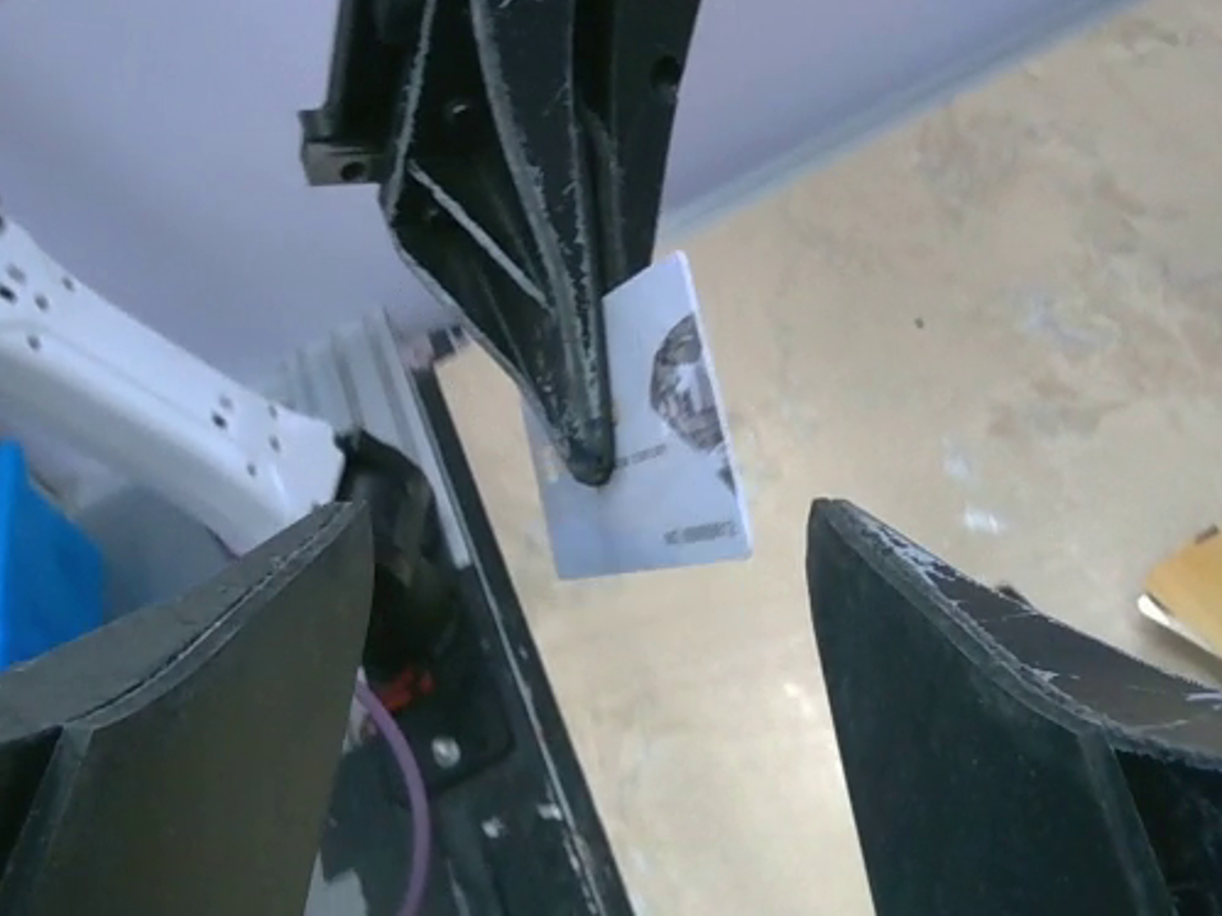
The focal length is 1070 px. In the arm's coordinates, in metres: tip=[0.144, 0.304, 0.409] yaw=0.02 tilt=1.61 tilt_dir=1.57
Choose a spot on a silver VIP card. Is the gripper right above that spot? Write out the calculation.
Silver VIP card: at (652, 522)
Where the gripper would land: below the picture
Gap right in the picture ≈ -0.002 m
Gap up in the picture ≈ 0.033 m
Picture right, in the arm's axes = (cos(yaw), sin(yaw)) = (cos(0.02), sin(0.02)) = (1.000, 0.020)
Picture up, in the arm's axes = (-sin(yaw), cos(yaw)) = (-0.020, 1.000)
Move = gap right × picture right + gap up × picture up = -0.002 × (1.000, 0.020) + 0.033 × (-0.020, 1.000) = (-0.003, 0.033) m
Goal = tip + move = (0.144, 0.304) + (-0.003, 0.033) = (0.141, 0.337) m
Distance to move = √((-0.003)² + 0.033²) = 0.033 m
Lined up (within 0.02 m)? 0.033 ≥ 0.02, so no
